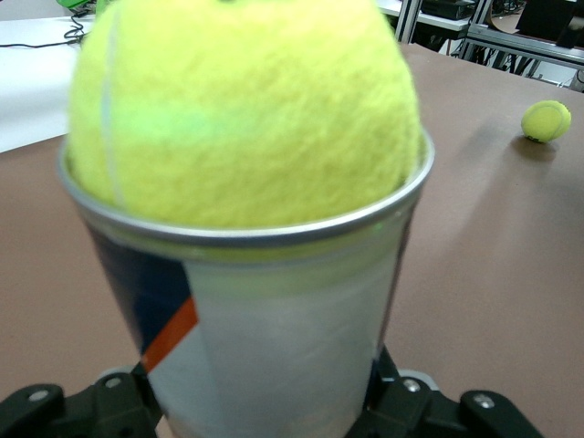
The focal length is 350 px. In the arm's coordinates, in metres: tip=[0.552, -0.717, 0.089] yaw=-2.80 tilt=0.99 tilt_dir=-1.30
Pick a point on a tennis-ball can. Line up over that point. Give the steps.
Tennis-ball can: pixel (258, 326)
Spot straight below the gripper: (264, 433)
Offset right in the picture ≈ -0.006 m
Offset up in the picture ≈ -0.044 m (measured in the arm's xy plane; from this camera angle, the point appears above the landing spot)
Picture right, in the arm's axes = (cos(yaw), sin(yaw)) = (cos(-2.80), sin(-2.80)) = (-0.942, -0.335)
Picture up, in the arm's axes = (-sin(yaw), cos(yaw)) = (0.335, -0.942)
Move = offset right × picture right + offset up × picture up = -0.006 × (-0.942, -0.335) + (-0.044) × (0.335, -0.942) = (-0.009, 0.043) m
Target = tip + move = (0.552, -0.717) + (-0.009, 0.043) = (0.543, -0.674) m
Distance to move = √((-0.009)² + 0.043²) = 0.044 m
Lined up before the move (within 0.02 m)? 0.044 ≥ 0.02, so no
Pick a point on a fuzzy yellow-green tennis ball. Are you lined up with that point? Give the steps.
Fuzzy yellow-green tennis ball: pixel (232, 113)
Spot straight below the gripper: (264, 433)
Offset right in the picture ≈ -0.013 m
Offset up in the picture ≈ -0.028 m (measured in the arm's xy plane; from this camera angle, the point appears above the landing spot)
Picture right, in the arm's axes = (cos(yaw), sin(yaw)) = (cos(-2.80), sin(-2.80)) = (-0.942, -0.335)
Picture up, in the arm's axes = (-sin(yaw), cos(yaw)) = (0.335, -0.942)
Move = offset right × picture right + offset up × picture up = -0.013 × (-0.942, -0.335) + (-0.028) × (0.335, -0.942) = (0.003, 0.031) m
Target = tip + move = (0.552, -0.717) + (0.003, 0.031) = (0.555, -0.686) m
Distance to move = √(0.003² + 0.031²) = 0.031 m
Lined up (within 0.02 m)? 0.031 ≥ 0.02, so no
